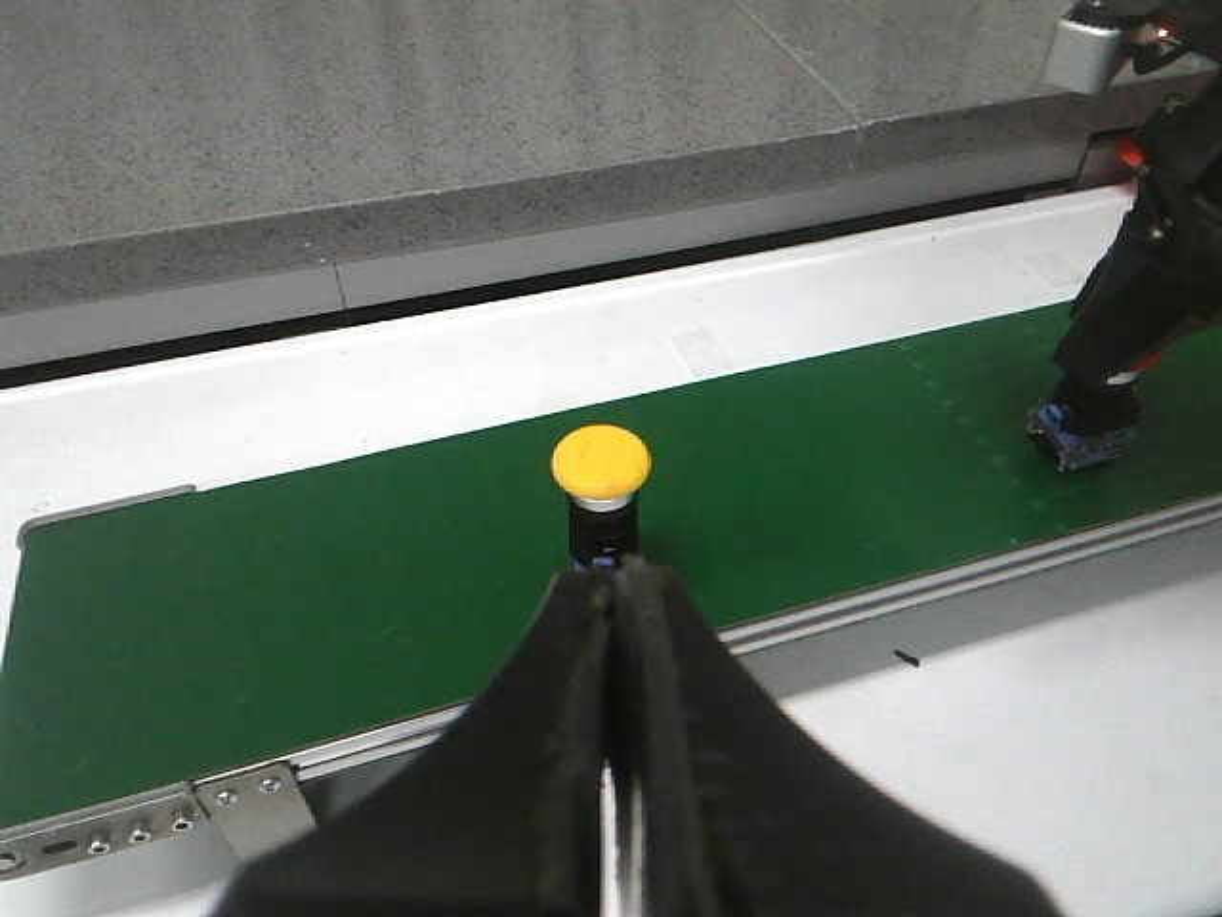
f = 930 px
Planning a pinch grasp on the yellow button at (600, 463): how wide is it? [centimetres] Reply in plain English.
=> The yellow button at (600, 463) has a width of 4 centimetres.
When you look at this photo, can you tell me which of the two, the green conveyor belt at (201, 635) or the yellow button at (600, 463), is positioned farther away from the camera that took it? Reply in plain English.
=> In terms of distance to the camera, between the green conveyor belt at (201, 635) and the yellow button at (600, 463) the larger belongs to the green conveyor belt.
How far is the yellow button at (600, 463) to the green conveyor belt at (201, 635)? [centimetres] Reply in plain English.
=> The Euclidean distance from the yellow button at (600, 463) to the green conveyor belt at (201, 635) measures 19 centimetres.
